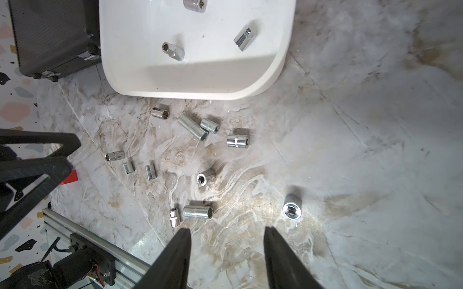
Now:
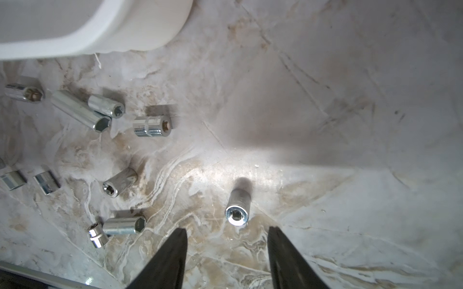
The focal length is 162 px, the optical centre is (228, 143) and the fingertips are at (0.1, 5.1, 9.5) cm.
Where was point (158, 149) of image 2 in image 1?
[235, 157]
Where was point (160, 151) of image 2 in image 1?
[236, 159]
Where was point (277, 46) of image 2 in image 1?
[330, 100]
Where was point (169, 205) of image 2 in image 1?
[235, 201]
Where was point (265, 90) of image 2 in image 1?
[320, 125]
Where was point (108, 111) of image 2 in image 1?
[212, 129]
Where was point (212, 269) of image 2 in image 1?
[259, 264]
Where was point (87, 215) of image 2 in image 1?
[169, 201]
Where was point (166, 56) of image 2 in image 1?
[255, 100]
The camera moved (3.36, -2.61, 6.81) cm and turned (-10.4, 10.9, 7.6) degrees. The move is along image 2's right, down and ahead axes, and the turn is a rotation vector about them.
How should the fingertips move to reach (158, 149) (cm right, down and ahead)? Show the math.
Match in image 1: (235, 157)
Lens distortion: small
With the camera's turn undone = (235, 157) rotated by (10.4, -10.9, -7.6) degrees = (204, 129)
Disparity in x = 204 - 158 = 46 px
Pixels from centre = 204 - 228 = -24 px
Depth = (focal length × move right - pixels from centre × move ahead) / disparity = (162 × 3.36 - (-24) × 6.81) / 46 = (544.32 - (-163.44)) / 46 = 707.76 / 46 = 15.4 cm
Right of the camera = (x - centre x) × depth / focal length = (158 - 228) × 15.4 / 162 = -6.7 cm
Down from the camera = (y - centre y) × depth / focal length = (149 - 143) × 15.4 / 162 = 0.6 cm
Offset = (right, down, depth) - fingertips = (-6.7, 0.6, 15.4) - (0.1, 5.1, 9.5) = (-6.8, -4.5, 5.9) cm
Between the fingers? no
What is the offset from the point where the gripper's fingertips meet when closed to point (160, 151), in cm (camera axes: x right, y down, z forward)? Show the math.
Match in image 1: (236, 159)
Lens distortion: small
With the camera's turn undone = (236, 159) rotated by (10.4, -10.9, -7.6) degrees = (205, 130)
Disparity in x = 205 - 160 = 45 px
Pixels from centre = 205 - 228 = -23 px
Depth = (focal length × move right - pixels from centre × move ahead) / disparity = (162 × 3.36 - (-23) × 6.81) / 45 = (544.32 - (-156.63)) / 45 = 700.95 / 45 = 15.6 cm
Right of the camera = (x - centre x) × depth / focal length = (160 - 228) × 15.6 / 162 = -6.5 cm
Down from the camera = (y - centre y) × depth / focal length = (151 - 143) × 15.6 / 162 = 0.8 cm
Offset = (right, down, depth) - fingertips = (-6.5, 0.8, 15.6) - (0.1, 5.1, 9.5) = (-6.6, -4.3, 6.1) cm
Between the fingers? no
